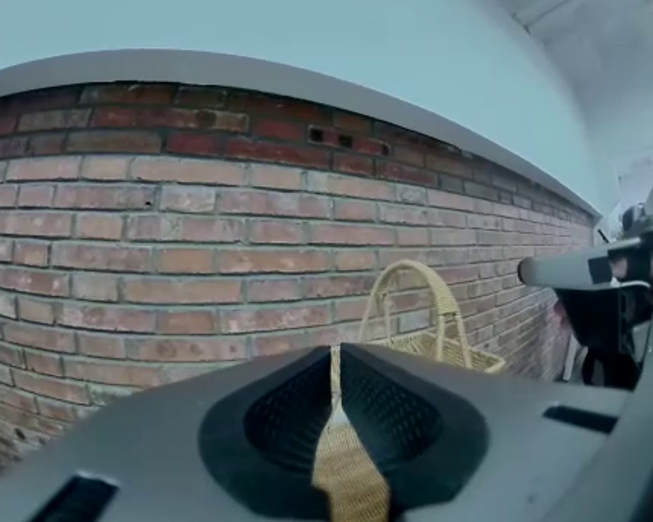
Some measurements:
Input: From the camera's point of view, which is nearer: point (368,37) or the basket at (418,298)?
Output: point (368,37)
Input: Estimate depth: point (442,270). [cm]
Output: 64.2
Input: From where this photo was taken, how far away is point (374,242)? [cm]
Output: 54.9
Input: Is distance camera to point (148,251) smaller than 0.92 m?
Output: Yes.
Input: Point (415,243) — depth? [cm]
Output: 59.8
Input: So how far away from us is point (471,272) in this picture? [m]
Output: 0.696
